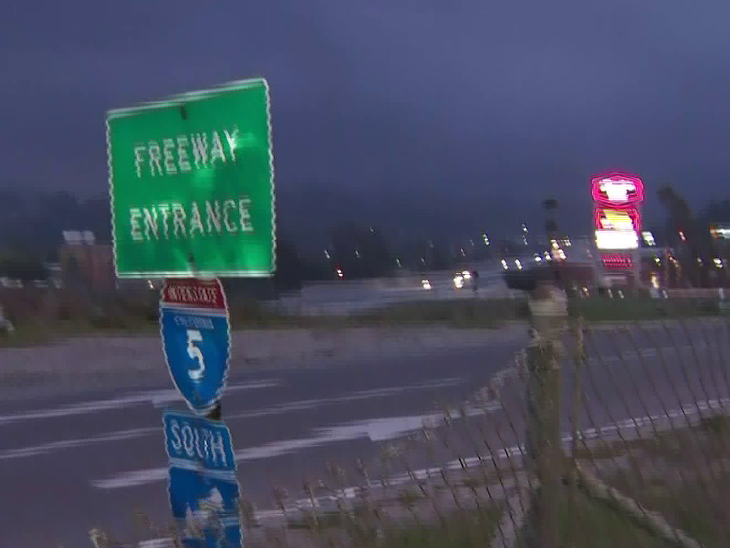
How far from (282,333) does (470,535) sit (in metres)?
19.3

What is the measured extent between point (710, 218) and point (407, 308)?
15.0 m

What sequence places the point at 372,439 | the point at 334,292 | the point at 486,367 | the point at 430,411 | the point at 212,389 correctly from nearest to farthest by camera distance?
the point at 212,389, the point at 372,439, the point at 430,411, the point at 486,367, the point at 334,292

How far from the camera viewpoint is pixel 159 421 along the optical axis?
457 inches

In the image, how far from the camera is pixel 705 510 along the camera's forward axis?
532 cm

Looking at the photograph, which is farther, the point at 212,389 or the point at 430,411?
the point at 430,411

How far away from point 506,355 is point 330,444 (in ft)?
34.6

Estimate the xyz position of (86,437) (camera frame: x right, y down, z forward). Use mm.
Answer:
(-3206, 1886, 10577)

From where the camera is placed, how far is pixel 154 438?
10603mm

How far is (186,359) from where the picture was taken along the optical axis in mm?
2982

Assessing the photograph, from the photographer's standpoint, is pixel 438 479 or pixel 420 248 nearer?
pixel 438 479

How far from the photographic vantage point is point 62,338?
20.2 meters

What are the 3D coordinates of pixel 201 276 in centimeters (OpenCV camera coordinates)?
(-50, 1, 281)

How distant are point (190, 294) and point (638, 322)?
3.69m

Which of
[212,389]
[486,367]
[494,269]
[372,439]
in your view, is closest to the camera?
[212,389]

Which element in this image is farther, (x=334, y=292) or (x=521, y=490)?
(x=334, y=292)

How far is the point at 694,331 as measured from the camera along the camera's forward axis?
20.3 ft

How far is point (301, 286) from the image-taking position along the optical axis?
26182mm

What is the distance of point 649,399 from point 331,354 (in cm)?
900

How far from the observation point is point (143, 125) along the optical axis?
3019 mm

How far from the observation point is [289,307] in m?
27.8

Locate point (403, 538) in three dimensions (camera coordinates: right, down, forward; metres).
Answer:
(0.21, 1.48, 5.20)

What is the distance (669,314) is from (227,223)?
548 inches
